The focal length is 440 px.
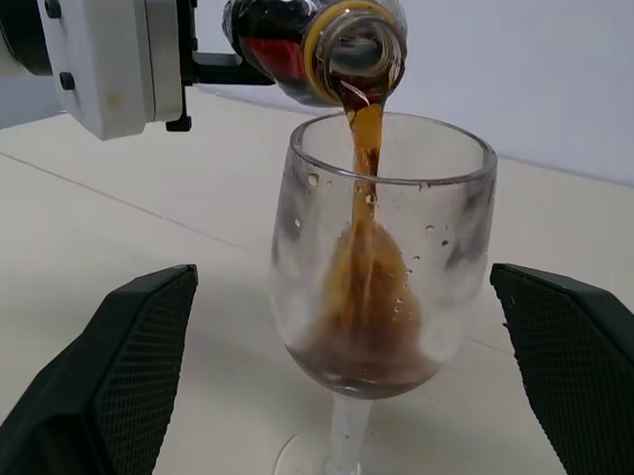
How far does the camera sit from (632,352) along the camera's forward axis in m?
0.064

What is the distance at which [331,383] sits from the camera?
0.149 metres

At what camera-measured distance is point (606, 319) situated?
0.071 m

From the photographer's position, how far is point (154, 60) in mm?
134

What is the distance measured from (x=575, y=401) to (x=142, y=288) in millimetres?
76

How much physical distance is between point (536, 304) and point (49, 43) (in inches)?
6.17

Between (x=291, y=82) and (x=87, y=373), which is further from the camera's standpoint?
(x=291, y=82)

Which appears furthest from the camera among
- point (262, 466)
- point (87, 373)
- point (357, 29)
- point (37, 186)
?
point (37, 186)

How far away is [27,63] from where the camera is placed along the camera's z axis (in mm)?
166

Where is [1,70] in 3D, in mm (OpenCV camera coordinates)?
(-128, -68, 171)

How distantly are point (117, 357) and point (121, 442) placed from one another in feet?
0.041

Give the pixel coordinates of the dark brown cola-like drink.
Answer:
(363, 293)

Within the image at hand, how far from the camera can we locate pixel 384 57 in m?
0.123

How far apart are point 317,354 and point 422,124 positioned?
8.5cm

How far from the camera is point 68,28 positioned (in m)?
0.125

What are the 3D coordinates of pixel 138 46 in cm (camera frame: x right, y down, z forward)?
(-5.4, -5.8, 13.0)

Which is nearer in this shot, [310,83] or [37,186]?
[310,83]

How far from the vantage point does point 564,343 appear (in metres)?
0.077
